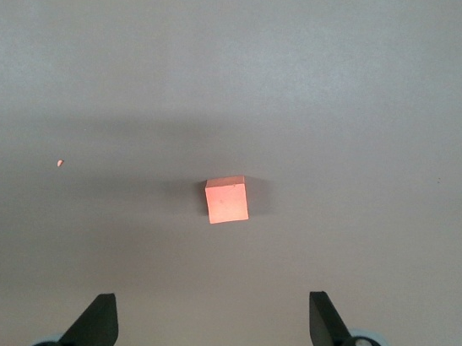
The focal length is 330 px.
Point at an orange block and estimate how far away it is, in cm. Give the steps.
Pixel: (226, 199)
Edges: (223, 177), (229, 221)
Apparent size = √((229 - 223)² + (221 - 177)²) = 44 px
Physical size ≈ 7.5 cm
Depth = focal length × physical size / apparent size = 330 × 7.5 / 44 = 56.2 cm
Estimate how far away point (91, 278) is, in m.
0.62
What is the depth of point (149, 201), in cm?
57.8
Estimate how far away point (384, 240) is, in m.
0.59
